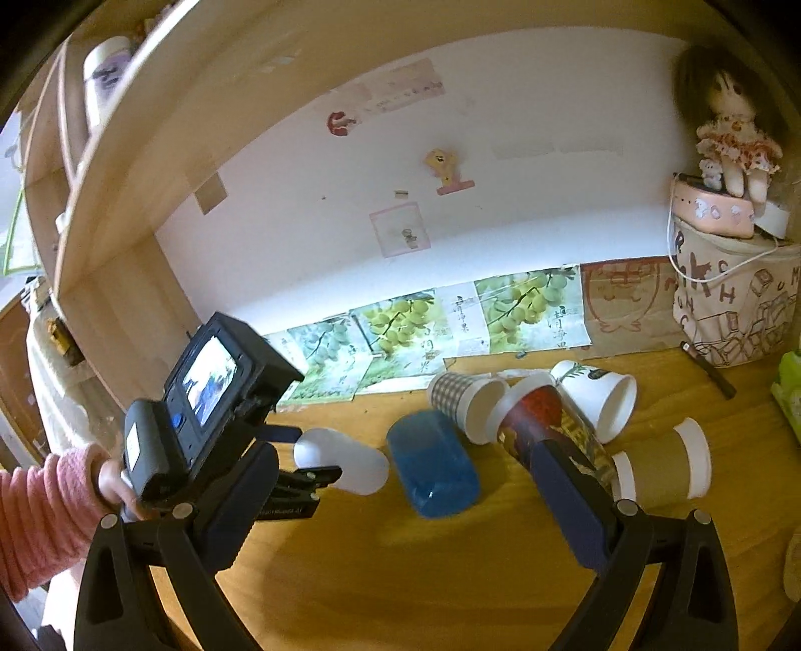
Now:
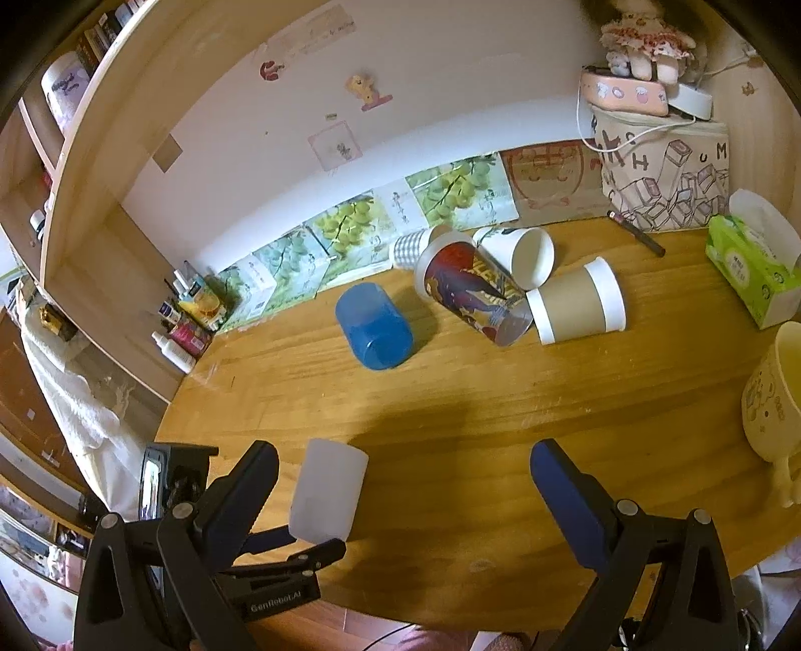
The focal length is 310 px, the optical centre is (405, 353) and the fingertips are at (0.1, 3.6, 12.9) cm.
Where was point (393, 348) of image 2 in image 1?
[456, 499]
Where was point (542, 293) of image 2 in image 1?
[632, 459]
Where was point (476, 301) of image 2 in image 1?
[563, 467]
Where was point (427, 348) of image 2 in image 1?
[493, 501]
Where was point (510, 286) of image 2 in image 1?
[599, 452]
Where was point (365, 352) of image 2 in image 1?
[425, 500]
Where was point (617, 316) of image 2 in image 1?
[702, 484]
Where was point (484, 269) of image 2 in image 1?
[573, 428]
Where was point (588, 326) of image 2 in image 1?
[672, 495]
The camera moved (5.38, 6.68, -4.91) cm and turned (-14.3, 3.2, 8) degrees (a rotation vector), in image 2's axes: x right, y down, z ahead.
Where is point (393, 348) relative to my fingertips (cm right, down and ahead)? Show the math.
Same point in image 1: (456, 499)
Lens distortion: too large to triangulate
Depth ≈ 33.4 cm
Right of the camera = (x - centre x) · depth / focal length = (393 - 405) · 33.4 / 310 = -1.3 cm
Down from the camera = (y - centre y) · depth / focal length = (348 - 353) · 33.4 / 310 = -0.5 cm
Offset = (right, down, depth) - fingertips = (-1.3, -0.5, 33.4) - (0.1, 3.6, 12.9) = (-1.4, -4.1, 20.5) cm
Between the fingers? no
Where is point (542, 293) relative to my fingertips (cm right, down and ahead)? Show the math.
Same point in image 1: (632, 459)
Lens distortion: too large to triangulate
Depth ≈ 25.7 cm
Right of the camera ≈ 12.4 cm
Down from the camera ≈ -5.5 cm
Offset = (right, down, depth) - fingertips = (12.4, -5.5, 25.7) - (0.1, 3.6, 12.9) = (12.3, -9.1, 12.8) cm
Between the fingers? no
